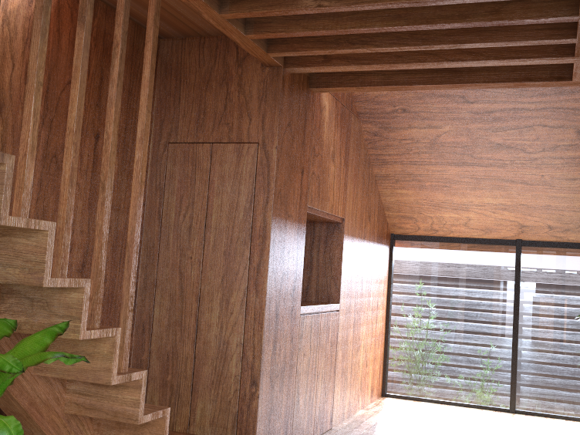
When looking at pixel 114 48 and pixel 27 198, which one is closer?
pixel 27 198

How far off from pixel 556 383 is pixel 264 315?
3.46 m

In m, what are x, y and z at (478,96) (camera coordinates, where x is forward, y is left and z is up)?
(4.93, -1.38, 0.89)

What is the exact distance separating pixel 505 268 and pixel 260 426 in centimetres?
333

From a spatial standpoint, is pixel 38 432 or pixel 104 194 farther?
pixel 38 432

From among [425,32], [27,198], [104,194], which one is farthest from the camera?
[425,32]

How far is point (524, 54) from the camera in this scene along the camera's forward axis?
3.46m

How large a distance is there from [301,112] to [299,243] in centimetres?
81

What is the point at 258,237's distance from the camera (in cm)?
386

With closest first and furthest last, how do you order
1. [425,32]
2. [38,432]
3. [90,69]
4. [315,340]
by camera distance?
[38,432] → [425,32] → [90,69] → [315,340]

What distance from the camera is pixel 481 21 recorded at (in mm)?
3014

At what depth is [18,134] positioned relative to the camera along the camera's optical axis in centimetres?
317

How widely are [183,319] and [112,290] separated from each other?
430 mm

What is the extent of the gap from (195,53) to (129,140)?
0.67 metres

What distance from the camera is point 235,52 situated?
4.03 meters

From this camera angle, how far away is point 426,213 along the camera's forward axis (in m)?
6.23

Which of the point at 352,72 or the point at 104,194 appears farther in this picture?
the point at 352,72

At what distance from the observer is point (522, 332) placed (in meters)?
6.15

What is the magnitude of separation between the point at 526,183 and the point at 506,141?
0.52 meters

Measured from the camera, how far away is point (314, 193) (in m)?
4.49

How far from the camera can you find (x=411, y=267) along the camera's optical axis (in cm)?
657

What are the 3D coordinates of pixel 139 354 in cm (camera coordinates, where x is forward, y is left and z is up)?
(406, 88, -80)

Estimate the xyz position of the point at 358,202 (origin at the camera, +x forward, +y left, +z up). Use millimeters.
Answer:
(5502, -552, 122)
